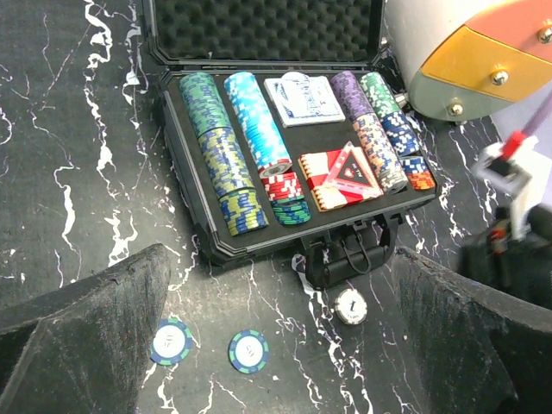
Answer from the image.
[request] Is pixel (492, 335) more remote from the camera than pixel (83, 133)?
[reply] No.
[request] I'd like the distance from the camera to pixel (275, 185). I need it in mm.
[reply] 375
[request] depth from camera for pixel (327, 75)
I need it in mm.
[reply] 495
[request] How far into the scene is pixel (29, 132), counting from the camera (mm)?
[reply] 359
